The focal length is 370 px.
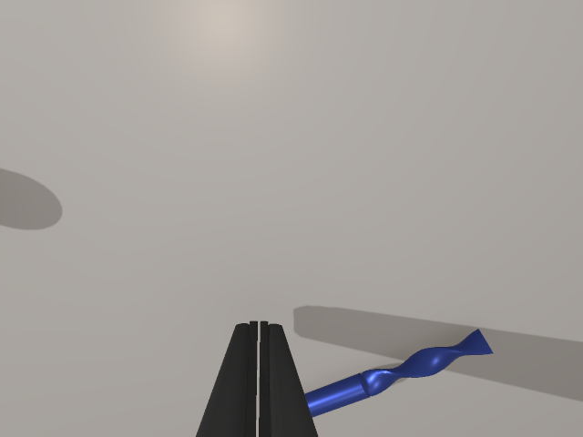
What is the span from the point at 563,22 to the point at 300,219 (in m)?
0.07

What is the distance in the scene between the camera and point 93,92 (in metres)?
0.08

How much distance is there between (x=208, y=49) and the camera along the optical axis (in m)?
0.08

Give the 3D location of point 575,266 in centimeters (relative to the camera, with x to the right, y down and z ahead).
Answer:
(8.1, 1.4, 11.3)

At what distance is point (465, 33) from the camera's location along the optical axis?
7.9cm

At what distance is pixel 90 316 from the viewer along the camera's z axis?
11.5 cm

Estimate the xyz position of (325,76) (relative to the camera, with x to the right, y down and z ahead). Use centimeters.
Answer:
(0.7, -3.2, 8.2)

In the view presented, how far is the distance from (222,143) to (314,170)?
0.02 meters

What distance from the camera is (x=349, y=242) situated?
10.5 centimetres

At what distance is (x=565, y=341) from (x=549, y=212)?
0.06 metres

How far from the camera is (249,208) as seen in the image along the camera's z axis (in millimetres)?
98

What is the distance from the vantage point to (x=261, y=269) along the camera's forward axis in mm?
109

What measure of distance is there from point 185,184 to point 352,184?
0.04 meters

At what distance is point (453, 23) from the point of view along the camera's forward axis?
78 mm

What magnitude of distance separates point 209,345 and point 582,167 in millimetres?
118

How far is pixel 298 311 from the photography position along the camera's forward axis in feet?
0.39

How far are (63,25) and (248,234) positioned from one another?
0.06m

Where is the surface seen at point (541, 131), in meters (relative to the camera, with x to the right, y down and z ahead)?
(0.058, -0.020, 0.091)
